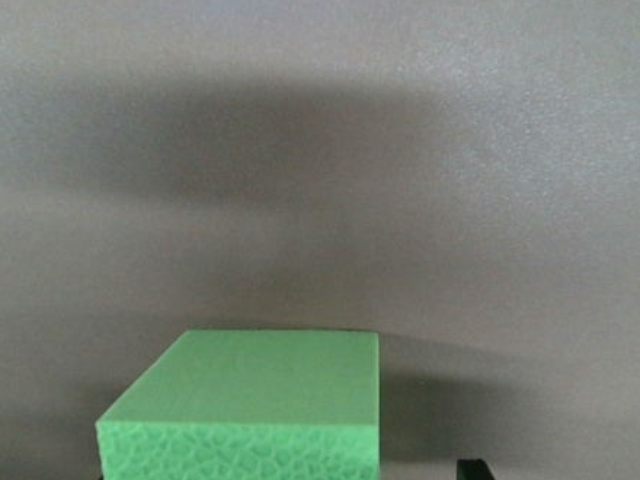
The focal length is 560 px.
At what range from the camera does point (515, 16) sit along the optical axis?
0.154 metres

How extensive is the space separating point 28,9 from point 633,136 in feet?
0.581

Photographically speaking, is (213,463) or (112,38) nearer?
(213,463)

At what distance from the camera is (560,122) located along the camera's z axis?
0.517ft

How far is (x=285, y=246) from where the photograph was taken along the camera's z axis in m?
0.172

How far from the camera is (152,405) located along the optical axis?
0.126 m

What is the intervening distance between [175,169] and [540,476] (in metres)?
0.151

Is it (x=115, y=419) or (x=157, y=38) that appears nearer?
(x=115, y=419)

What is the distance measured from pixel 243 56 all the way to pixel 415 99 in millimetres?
51

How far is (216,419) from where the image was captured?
11.7 centimetres

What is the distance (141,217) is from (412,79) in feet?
0.298

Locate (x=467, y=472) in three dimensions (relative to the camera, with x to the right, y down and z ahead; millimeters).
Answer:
(37, 58, 137)

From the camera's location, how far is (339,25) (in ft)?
0.523

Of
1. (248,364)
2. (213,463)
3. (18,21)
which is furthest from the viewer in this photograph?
(18,21)

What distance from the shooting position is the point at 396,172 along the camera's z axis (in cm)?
16.5

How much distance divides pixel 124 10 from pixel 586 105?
0.134m

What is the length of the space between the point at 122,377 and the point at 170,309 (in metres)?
0.030

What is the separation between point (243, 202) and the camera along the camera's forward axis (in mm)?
171

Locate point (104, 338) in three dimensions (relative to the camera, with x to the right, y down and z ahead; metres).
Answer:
(-0.070, 0.032, 0.184)

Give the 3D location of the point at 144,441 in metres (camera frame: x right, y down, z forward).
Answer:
(-0.037, 0.042, 0.117)

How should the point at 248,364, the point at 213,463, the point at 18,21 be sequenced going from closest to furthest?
the point at 213,463 → the point at 248,364 → the point at 18,21

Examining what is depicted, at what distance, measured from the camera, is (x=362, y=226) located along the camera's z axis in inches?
6.63

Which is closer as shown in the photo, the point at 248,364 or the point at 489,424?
the point at 248,364
